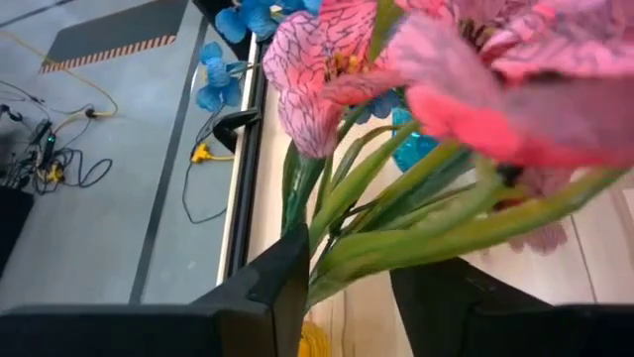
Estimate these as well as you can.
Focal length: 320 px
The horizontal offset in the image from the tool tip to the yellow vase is 0.5 in left.
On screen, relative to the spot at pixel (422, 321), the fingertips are higher.
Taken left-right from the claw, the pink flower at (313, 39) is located 0.5 in left.
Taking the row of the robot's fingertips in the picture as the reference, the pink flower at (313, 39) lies above it.
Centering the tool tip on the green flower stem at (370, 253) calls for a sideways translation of 0.2 in right.
